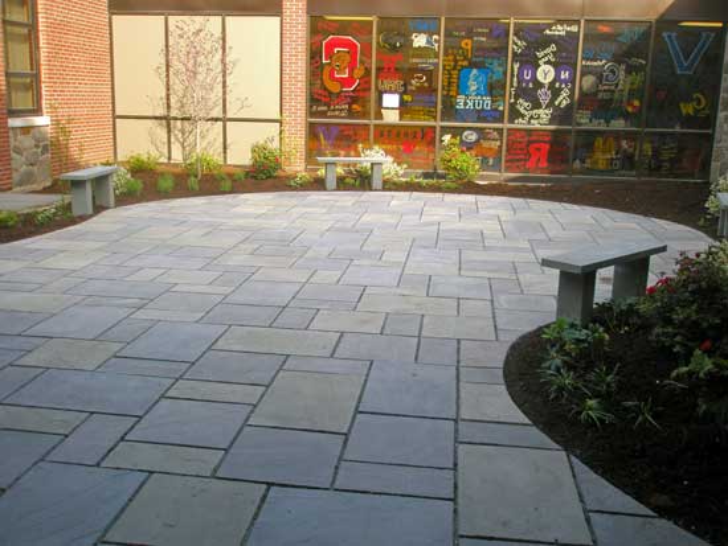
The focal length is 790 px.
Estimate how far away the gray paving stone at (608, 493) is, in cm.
313.3
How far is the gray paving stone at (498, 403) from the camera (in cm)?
405.5
